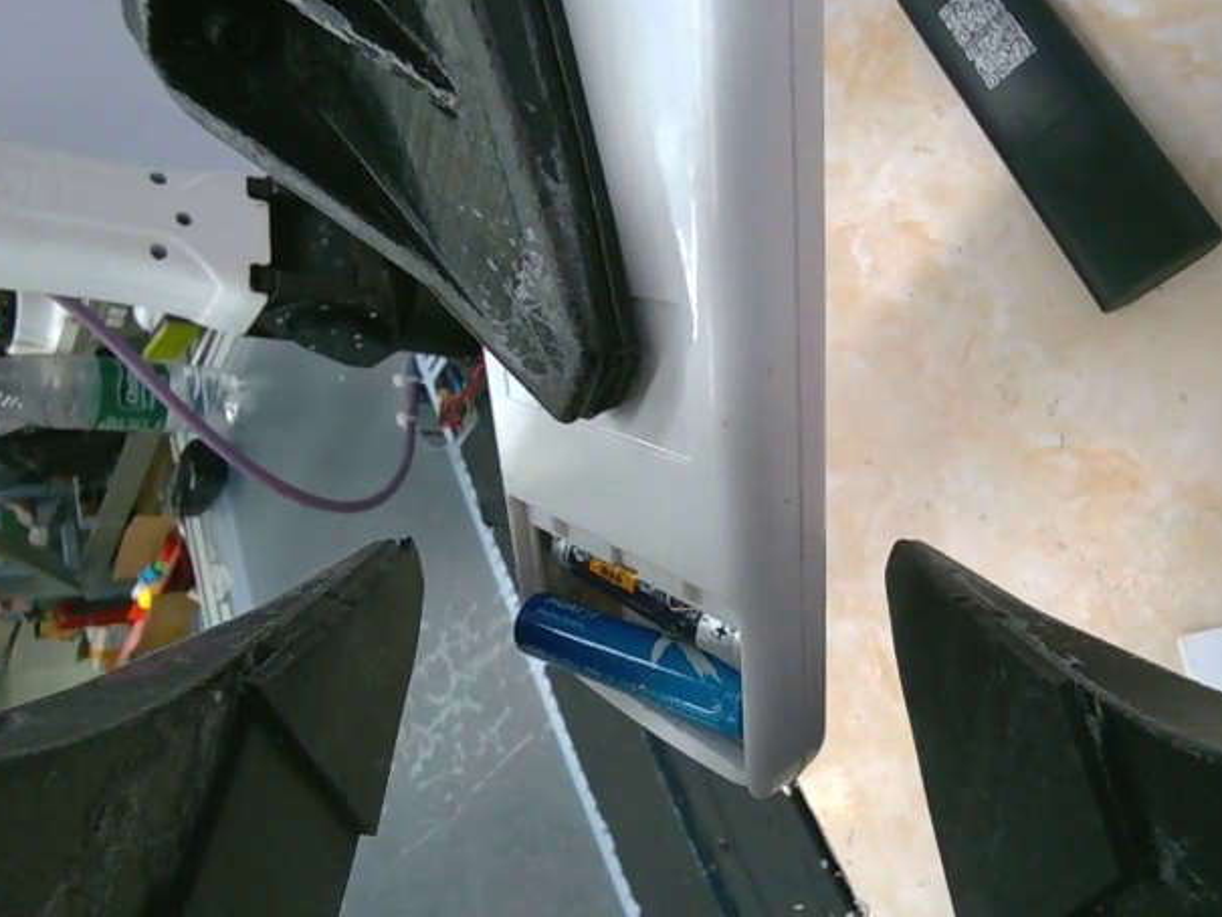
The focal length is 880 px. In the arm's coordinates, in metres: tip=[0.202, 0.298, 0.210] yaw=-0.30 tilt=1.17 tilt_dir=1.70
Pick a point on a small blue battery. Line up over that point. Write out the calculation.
Small blue battery: pixel (608, 649)
Spot straight below the gripper: (647, 558)
Error right in the picture ≈ 0.011 m (measured parallel to the ground, though from here the point appears left of the landing spot)
Error up in the picture ≈ -0.013 m
Picture right, in the arm's axes = (cos(yaw), sin(yaw)) = (cos(-0.30), sin(-0.30)) = (0.955, -0.296)
Picture up, in the arm's axes = (-sin(yaw), cos(yaw)) = (0.296, 0.955)
Move = error right × picture right + error up × picture up = 0.011 × (0.955, -0.296) + (-0.013) × (0.296, 0.955) = (0.007, -0.016) m
Goal = tip + move = (0.202, 0.298) + (0.007, -0.016) = (0.209, 0.282) m
Length of the move = √(0.007² + (-0.016)²) = 0.017 m
Lined up already (within 0.02 m)? 0.017 < 0.02, so yes
